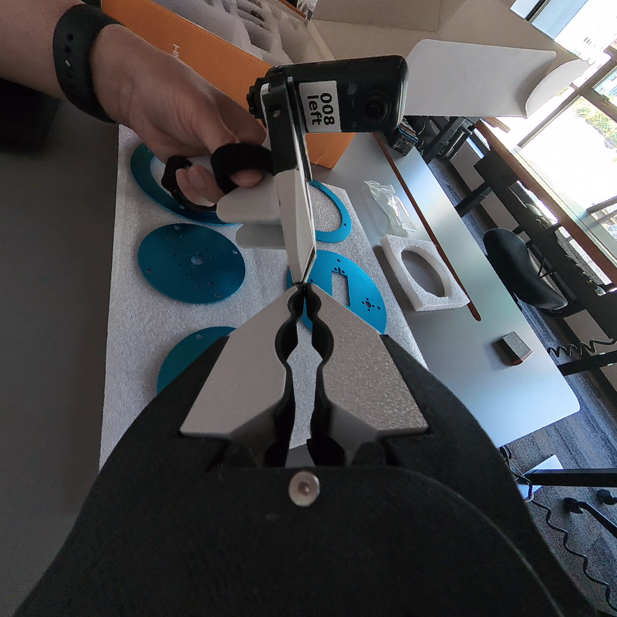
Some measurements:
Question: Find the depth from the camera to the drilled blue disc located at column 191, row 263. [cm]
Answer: 20.7 cm.

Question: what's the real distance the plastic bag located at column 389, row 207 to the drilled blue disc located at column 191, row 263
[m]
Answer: 0.345 m.

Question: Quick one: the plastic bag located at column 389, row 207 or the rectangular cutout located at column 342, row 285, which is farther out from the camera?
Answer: The plastic bag.

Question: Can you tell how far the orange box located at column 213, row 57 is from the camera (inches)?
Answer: 10.3 in.

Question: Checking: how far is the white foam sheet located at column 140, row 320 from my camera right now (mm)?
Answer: 171 mm.

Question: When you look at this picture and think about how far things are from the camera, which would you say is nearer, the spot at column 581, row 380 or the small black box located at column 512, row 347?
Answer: The small black box located at column 512, row 347.

